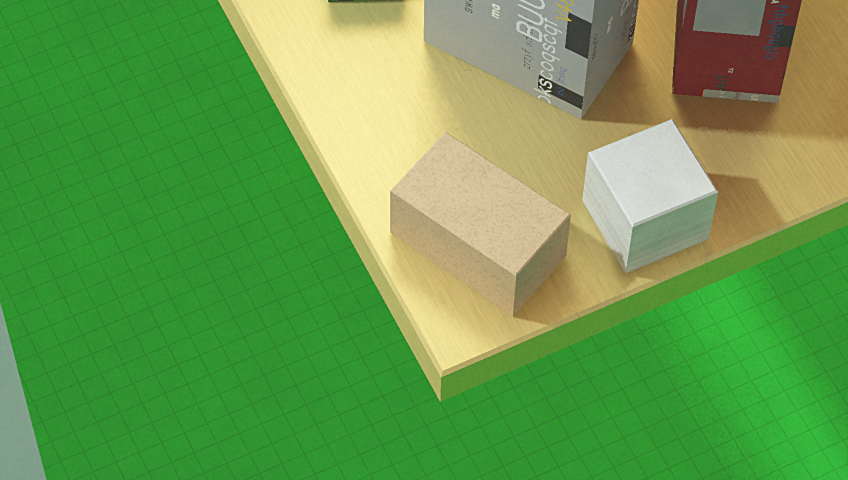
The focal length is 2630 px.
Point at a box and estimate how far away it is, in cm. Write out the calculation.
Location: (479, 223)
Edges: (406, 173), (551, 272)
Span in pixels = sqrt((551 - 406)**2 + (272 - 173)**2) = 176 px
True span ~ 8.7 cm
Distance from the camera = focal length * true span / span in pixels = 2630 * 8.7 / 176 = 130.0 cm
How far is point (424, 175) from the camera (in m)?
1.288
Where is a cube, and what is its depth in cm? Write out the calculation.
Location: (649, 195)
Edges: (626, 138), (673, 253)
Span in pixels = sqrt((673 - 626)**2 + (253 - 138)**2) = 124 px
True span ~ 6.4 cm
Distance from the camera = focal length * true span / span in pixels = 2630 * 6.4 / 124 = 135.7 cm
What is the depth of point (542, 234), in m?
1.271
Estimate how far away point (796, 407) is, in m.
2.182
